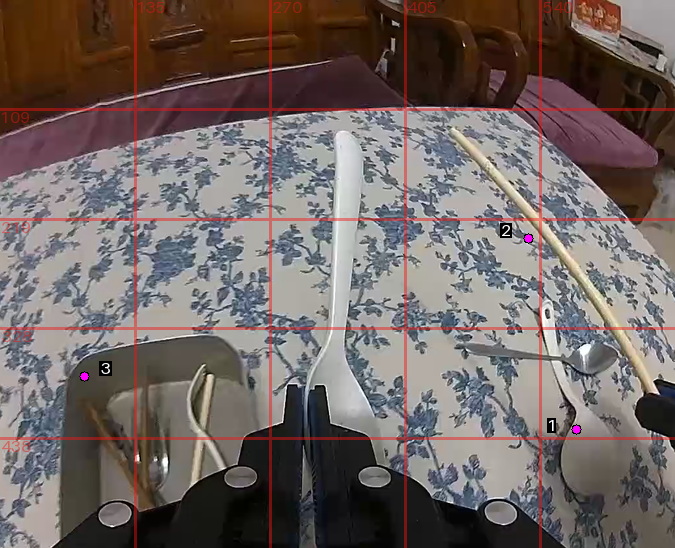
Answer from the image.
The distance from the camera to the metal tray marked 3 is 227 mm.
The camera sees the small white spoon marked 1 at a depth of 245 mm.
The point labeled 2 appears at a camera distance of 412 mm.
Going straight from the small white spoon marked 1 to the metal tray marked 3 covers 353 mm.
